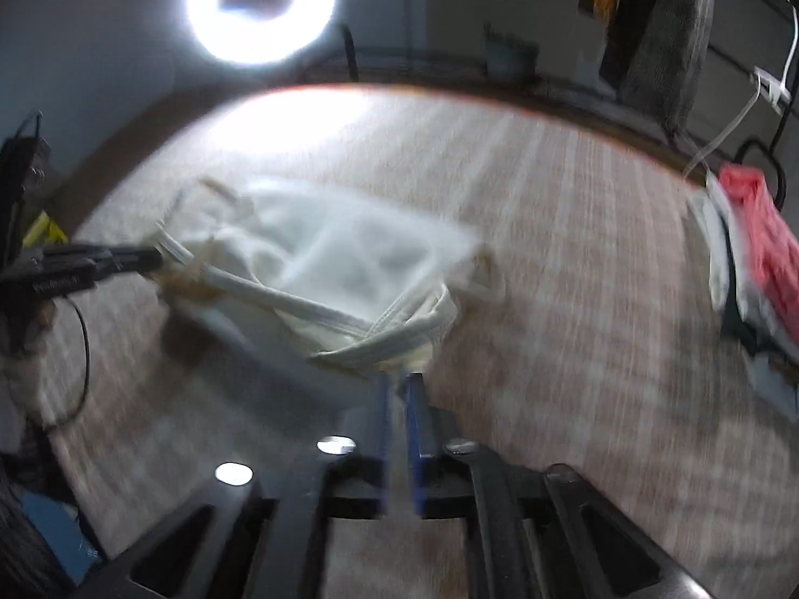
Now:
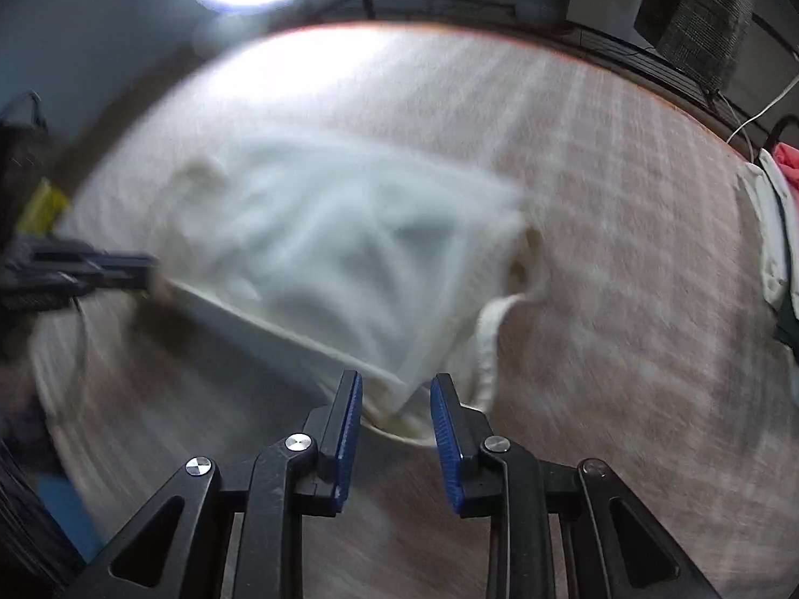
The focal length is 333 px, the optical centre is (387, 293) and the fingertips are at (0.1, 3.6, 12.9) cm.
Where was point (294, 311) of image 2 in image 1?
[297, 323]
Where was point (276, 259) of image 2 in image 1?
[281, 281]
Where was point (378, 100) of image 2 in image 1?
[361, 160]
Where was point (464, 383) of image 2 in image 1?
[432, 385]
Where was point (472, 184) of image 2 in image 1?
[439, 232]
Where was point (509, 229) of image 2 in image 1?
[467, 268]
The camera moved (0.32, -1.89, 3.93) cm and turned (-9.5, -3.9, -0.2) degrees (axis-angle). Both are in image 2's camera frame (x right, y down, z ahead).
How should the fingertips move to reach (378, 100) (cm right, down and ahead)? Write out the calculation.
Match in image 1: (361, 160)
Lens distortion: too large to triangulate
Depth ~ 25.0 cm
Right of the camera ~ -0.8 cm
Down from the camera ~ -16.5 cm
From the fingertips = (right, down, depth) - fingertips = (-0.8, -16.5, 25.0) - (0.1, 3.6, 12.9) = (-0.9, -20.1, 12.1) cm
Would the fingertips close on that exact spot? no
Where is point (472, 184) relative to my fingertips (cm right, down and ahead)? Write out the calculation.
Match in image 1: (439, 232)
Lens distortion: too large to triangulate
Depth ~ 15.9 cm
Right of the camera ~ 4.3 cm
Down from the camera ~ -5.5 cm
From the fingertips = (right, down, depth) - fingertips = (4.3, -5.5, 15.9) - (0.1, 3.6, 12.9) = (4.2, -9.1, 3.0) cm
Would the fingertips close on that exact spot? no
